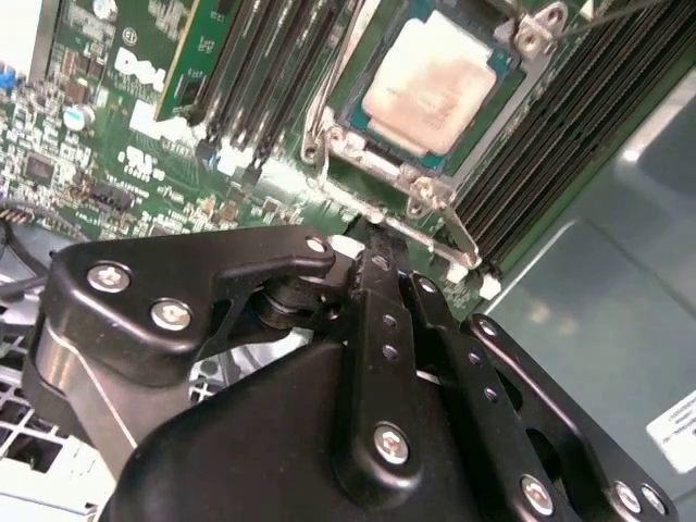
### Depth estimate for pixel (454, 108), please. [centimetres] A rough figure will do. Tell me briefly.
The depth of pixel (454, 108) is 17 cm.

### Does pixel (228, 276) or pixel (112, 73) sit farther from the camera? Answer in a sentence.
Of pixel (228, 276) and pixel (112, 73), the one sitting further away is pixel (112, 73).

### What distance separates pixel (30, 465) from the camera? [centimetres] A rough figure will do. Tell me briefly.
The depth at pixel (30, 465) is 18 cm.

### What depth does the camera see pixel (157, 70) at? [centimetres] A rough figure will do. Answer in a sentence.
In this image, the depth of pixel (157, 70) is roughly 17 cm.

